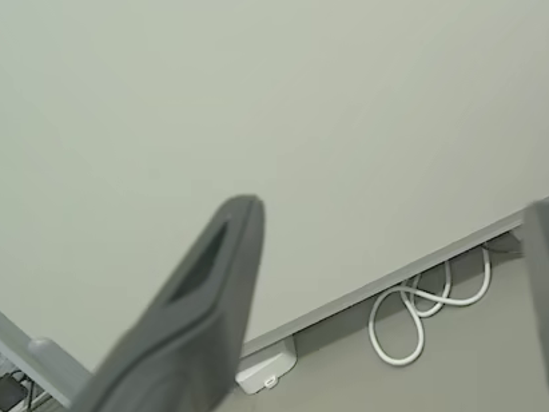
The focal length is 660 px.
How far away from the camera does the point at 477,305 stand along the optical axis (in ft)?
2.727

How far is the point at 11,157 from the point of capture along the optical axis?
845 mm

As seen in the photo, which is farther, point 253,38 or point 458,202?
point 458,202

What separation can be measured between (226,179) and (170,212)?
0.091 m

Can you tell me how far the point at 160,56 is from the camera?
2.447 ft

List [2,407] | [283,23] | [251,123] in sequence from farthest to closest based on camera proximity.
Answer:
1. [2,407]
2. [251,123]
3. [283,23]

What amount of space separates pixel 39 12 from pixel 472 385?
2.067 feet

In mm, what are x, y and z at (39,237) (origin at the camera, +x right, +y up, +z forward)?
(-296, -39, 908)

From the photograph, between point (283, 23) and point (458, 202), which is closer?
point (283, 23)

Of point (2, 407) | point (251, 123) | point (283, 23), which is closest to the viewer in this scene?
point (283, 23)

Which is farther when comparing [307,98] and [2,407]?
[2,407]

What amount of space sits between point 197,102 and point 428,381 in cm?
43.1

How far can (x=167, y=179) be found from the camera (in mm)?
833

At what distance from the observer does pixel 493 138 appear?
74.1 centimetres

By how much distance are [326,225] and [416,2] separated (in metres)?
0.306

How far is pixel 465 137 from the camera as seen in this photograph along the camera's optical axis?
746 millimetres

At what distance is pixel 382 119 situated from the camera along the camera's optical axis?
74.9 cm

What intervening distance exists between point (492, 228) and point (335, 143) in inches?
9.16

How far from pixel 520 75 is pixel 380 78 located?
6.24 inches

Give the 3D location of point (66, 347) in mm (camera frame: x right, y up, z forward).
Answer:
(-294, -202, 1017)

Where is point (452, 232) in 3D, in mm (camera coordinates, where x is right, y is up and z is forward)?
(228, -34, 821)

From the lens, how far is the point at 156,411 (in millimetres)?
75

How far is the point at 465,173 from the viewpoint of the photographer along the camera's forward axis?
0.772 m
